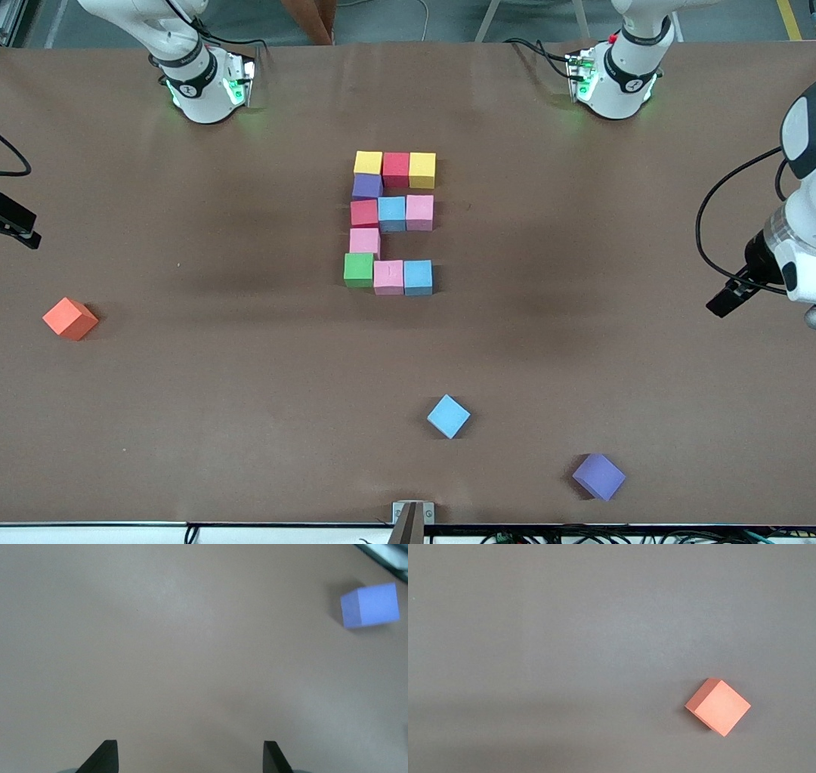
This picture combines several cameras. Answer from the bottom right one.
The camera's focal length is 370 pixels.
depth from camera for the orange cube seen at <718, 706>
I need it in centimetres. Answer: 52.7 centimetres.
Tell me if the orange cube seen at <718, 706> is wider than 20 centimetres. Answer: No.
